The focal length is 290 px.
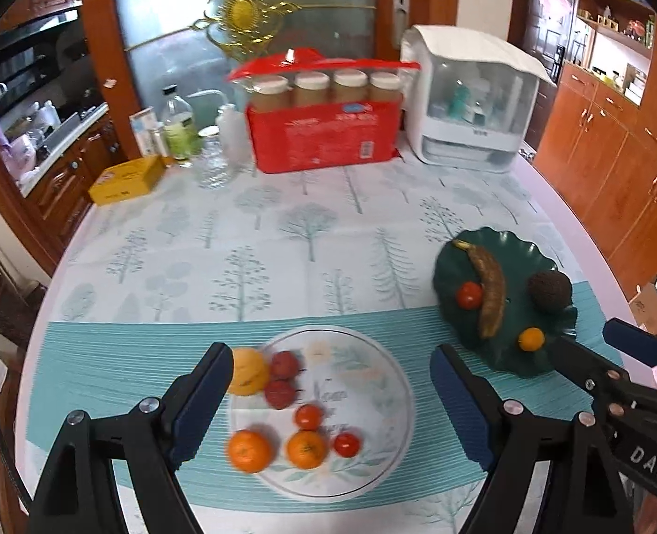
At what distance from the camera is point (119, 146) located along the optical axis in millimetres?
1428

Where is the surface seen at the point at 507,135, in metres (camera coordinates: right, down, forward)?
(0.366, -0.270, 0.460)

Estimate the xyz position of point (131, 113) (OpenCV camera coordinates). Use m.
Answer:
(-0.500, -0.391, 0.526)

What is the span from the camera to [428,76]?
410 millimetres

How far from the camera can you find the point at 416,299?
361 millimetres

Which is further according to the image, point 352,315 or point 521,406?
point 352,315

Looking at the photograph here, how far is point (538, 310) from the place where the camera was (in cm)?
32.9

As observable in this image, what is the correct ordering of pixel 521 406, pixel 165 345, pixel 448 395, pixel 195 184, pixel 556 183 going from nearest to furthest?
pixel 521 406 < pixel 448 395 < pixel 165 345 < pixel 195 184 < pixel 556 183

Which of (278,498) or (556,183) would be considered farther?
(556,183)

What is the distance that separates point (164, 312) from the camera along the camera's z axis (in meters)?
0.351

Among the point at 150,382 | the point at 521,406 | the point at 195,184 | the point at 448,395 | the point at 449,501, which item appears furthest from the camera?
the point at 195,184

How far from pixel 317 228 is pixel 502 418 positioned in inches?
15.75

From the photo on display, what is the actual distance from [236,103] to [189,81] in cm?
17.6

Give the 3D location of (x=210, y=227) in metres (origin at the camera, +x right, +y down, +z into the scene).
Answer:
(-0.198, -0.066, 0.452)

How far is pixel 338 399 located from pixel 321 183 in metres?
0.377

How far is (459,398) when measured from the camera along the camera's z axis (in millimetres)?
82

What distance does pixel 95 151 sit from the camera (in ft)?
3.939

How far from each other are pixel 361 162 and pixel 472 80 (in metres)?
0.288

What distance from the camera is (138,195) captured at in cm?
52.6

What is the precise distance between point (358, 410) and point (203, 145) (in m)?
0.569

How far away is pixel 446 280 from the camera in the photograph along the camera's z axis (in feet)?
1.156

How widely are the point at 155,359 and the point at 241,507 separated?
8.27 inches
